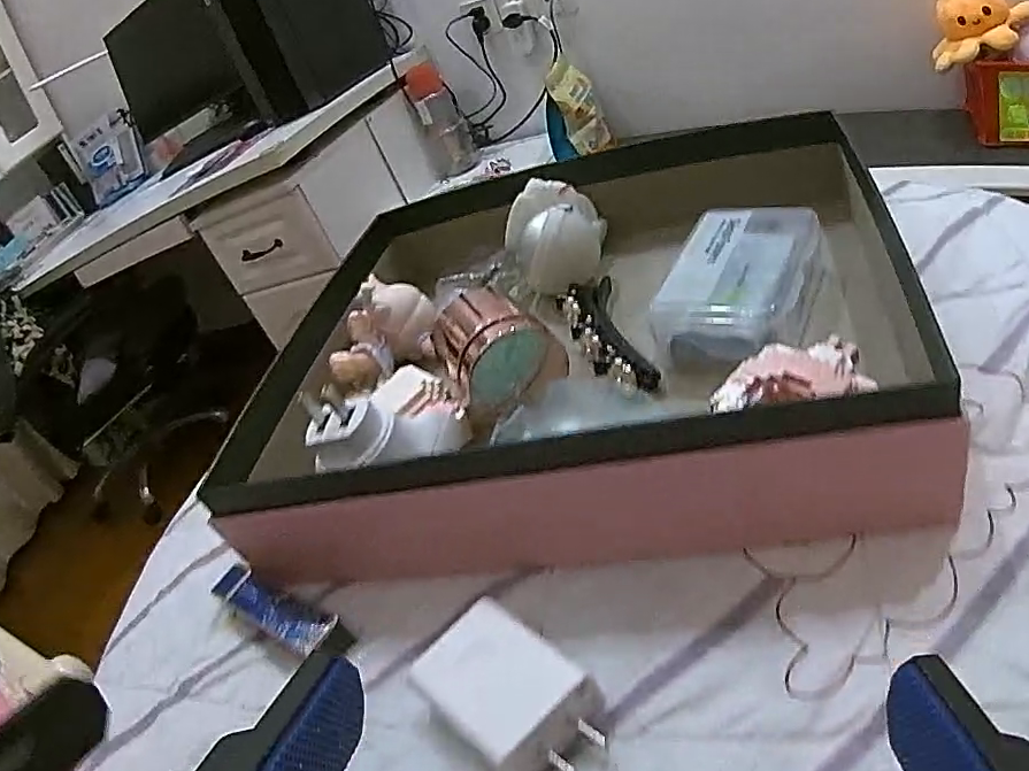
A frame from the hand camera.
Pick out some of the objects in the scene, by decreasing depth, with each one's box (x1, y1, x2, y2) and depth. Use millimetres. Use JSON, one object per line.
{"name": "black hair clip", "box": [560, 276, 661, 394], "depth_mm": 331}
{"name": "clear plastic case", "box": [650, 208, 830, 370], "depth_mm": 277}
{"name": "pink box", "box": [200, 114, 968, 585], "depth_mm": 196}

